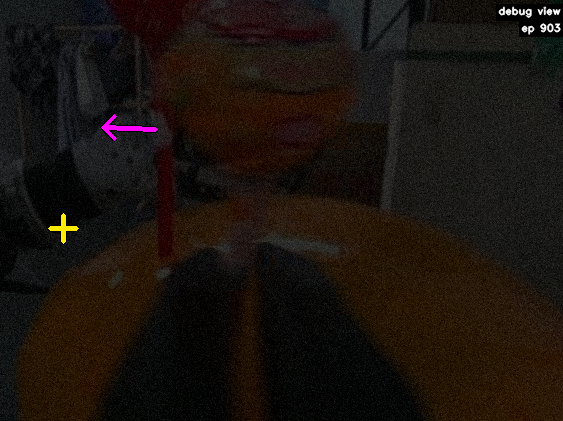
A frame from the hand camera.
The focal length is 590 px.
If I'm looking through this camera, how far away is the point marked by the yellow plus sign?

38.9cm

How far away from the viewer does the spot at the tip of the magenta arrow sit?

38.6cm

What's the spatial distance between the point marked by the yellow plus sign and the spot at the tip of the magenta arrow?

7.4cm

